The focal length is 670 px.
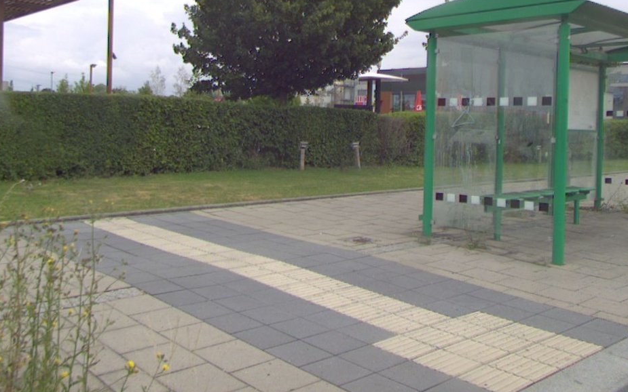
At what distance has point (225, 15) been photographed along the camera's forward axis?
1398 cm

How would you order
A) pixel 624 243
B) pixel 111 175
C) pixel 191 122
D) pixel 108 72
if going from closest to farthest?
pixel 624 243 < pixel 111 175 < pixel 191 122 < pixel 108 72

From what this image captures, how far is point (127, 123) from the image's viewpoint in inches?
465

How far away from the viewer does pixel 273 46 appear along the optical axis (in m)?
14.2

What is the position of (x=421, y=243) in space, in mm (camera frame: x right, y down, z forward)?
(1075, 456, 6989)

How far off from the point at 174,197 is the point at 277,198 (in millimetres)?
1476

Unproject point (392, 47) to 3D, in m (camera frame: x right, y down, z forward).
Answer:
(1.75, -3.18, 14.97)

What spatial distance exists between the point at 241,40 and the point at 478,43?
904 cm

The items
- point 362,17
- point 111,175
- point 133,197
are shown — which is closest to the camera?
point 133,197

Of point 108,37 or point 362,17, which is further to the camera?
point 108,37

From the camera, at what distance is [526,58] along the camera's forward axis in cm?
897

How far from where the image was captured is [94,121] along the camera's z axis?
11357mm

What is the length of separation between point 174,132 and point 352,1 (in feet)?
14.4

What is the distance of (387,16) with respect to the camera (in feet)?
51.3

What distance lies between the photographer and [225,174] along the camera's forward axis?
483 inches

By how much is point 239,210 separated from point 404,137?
931 cm

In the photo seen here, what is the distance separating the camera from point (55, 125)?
10863 mm

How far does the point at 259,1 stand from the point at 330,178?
3848mm

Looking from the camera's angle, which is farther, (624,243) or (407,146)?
(407,146)

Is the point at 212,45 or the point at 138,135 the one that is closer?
the point at 138,135

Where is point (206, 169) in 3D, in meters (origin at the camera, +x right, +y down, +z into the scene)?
(-2.12, -0.51, 13.12)

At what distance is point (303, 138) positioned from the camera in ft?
48.4

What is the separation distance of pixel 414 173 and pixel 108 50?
993 cm
